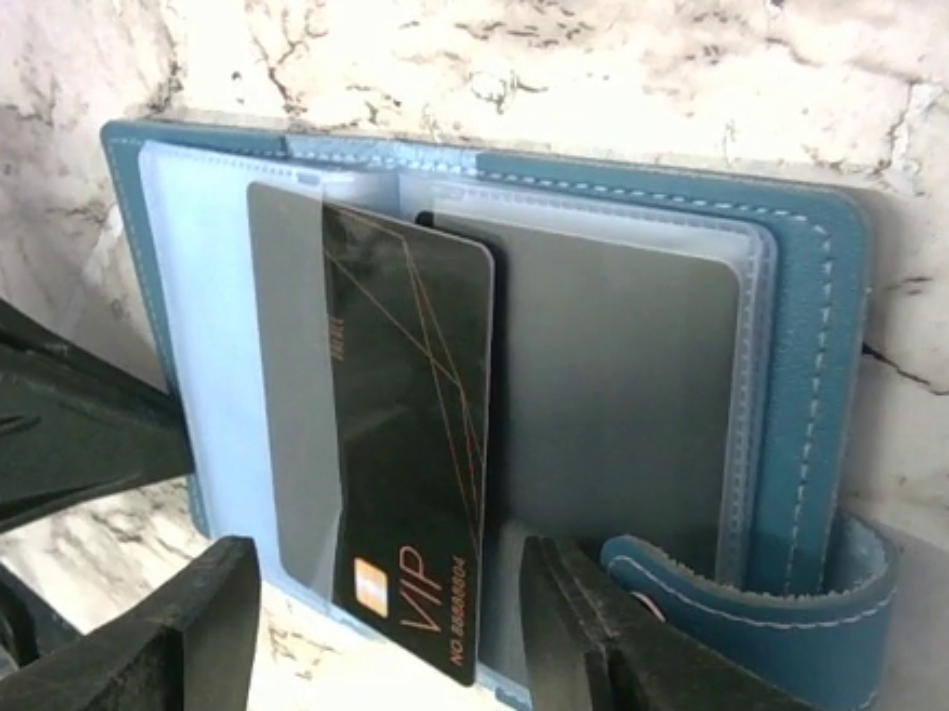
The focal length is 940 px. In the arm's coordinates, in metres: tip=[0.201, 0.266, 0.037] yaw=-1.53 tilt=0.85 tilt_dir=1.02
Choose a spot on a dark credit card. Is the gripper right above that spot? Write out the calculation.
Dark credit card: at (407, 273)
Where the gripper would land: (453, 522)
Offset right in the picture ~ -0.007 m
Offset up in the picture ~ 0.042 m
Picture right, in the arm's axes = (cos(yaw), sin(yaw)) = (cos(-1.53), sin(-1.53)) = (0.041, -0.999)
Picture up, in the arm's axes = (-sin(yaw), cos(yaw)) = (0.999, 0.041)
Move = offset right * picture right + offset up * picture up = -0.007 * (0.041, -0.999) + 0.042 * (0.999, 0.041) = (0.042, 0.009) m
Goal = tip + move = (0.201, 0.266) + (0.042, 0.009) = (0.243, 0.275) m
Length of the move = sqrt(0.042**2 + 0.009**2) = 0.043 m
Lined up (within 0.02 m)? 0.043 >= 0.02, so no
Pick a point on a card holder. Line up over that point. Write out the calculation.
Card holder: at (790, 608)
Where the gripper would land: (453, 522)
Offset right in the picture ~ 0.060 m
Offset up in the picture ~ 0.015 m (as if seen from straight overhead; perspective puts the point's pixel below the landing spot)
Picture right, in the arm's axes = (cos(yaw), sin(yaw)) = (cos(-1.53), sin(-1.53)) = (0.041, -0.999)
Picture up, in the arm's axes = (-sin(yaw), cos(yaw)) = (0.999, 0.041)
Move = offset right * picture right + offset up * picture up = 0.060 * (0.041, -0.999) + 0.015 * (0.999, 0.041) = (0.017, -0.059) m
Goal = tip + move = (0.201, 0.266) + (0.017, -0.059) = (0.218, 0.207) m
Length of the move = sqrt(0.017**2 + (-0.059)**2) = 0.061 m
Lined up to begin with (within 0.02 m)? 0.061 >= 0.02, so no
